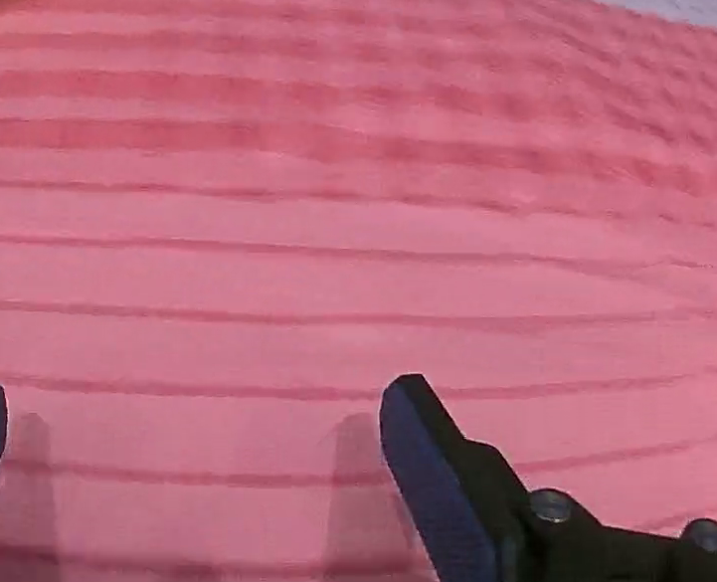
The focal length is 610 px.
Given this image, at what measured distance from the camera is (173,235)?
0.572 feet

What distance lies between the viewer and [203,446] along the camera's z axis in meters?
0.145

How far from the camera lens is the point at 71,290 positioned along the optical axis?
15.7 cm

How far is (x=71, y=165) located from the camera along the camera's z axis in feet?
0.588

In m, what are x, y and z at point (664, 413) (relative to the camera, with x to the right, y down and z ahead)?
(0.103, 0.041, 0.180)

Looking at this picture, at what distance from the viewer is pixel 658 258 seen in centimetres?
21.9

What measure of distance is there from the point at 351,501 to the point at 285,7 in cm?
21.2

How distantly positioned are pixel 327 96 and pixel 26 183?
0.381 ft

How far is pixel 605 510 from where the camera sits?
0.518 ft

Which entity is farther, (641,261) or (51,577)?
(641,261)

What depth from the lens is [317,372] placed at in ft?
0.537

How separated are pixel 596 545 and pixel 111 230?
0.153m

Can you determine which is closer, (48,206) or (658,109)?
(48,206)

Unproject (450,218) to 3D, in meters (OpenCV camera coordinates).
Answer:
(0.032, -0.024, 0.205)

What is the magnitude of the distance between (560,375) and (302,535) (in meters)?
0.090

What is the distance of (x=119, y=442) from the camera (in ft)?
0.458

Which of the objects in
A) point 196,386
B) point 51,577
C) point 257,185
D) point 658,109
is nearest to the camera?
point 51,577

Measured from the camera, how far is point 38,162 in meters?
0.177

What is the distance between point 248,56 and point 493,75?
4.37 inches

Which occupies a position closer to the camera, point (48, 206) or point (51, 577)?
point (51, 577)

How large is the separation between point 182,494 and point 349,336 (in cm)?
6.3

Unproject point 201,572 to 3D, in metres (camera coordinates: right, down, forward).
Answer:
(-0.033, 0.066, 0.129)

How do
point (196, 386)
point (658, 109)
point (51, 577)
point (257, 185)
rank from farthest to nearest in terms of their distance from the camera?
point (658, 109) → point (257, 185) → point (196, 386) → point (51, 577)
